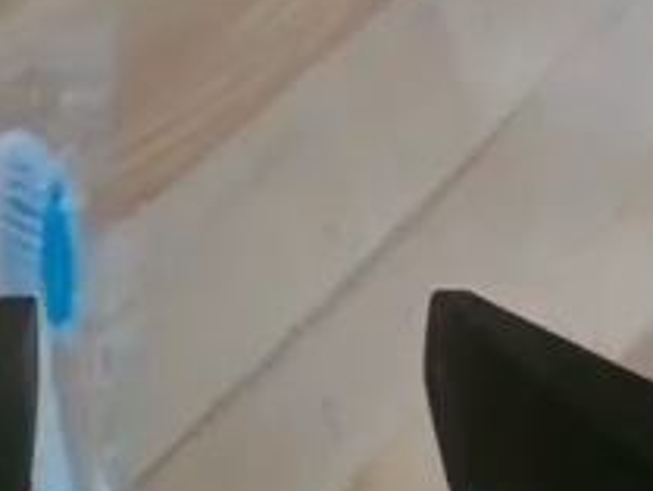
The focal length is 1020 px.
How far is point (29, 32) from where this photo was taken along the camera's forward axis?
153 millimetres

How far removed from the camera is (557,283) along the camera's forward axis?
267 millimetres

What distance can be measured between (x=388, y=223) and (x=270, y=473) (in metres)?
0.057

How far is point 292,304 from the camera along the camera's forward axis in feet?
0.669

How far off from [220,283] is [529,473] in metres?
0.107

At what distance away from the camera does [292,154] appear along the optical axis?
19.7cm

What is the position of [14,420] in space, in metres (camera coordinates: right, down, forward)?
(-0.028, 0.016, 0.088)

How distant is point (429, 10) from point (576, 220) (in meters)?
0.078

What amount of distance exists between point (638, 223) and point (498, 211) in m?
0.061

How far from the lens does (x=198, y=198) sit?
7.20 inches

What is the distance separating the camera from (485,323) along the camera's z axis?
0.101 m

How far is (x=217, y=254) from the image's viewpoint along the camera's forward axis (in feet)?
0.618

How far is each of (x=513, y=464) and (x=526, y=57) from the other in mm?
165

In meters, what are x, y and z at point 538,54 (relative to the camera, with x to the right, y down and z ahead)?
(0.049, -0.045, 0.246)

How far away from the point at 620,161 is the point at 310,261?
0.109 metres

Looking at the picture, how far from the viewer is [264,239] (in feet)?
0.643

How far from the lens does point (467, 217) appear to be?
238 millimetres

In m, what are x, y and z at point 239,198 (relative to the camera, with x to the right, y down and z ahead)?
(-0.017, -0.009, 0.190)
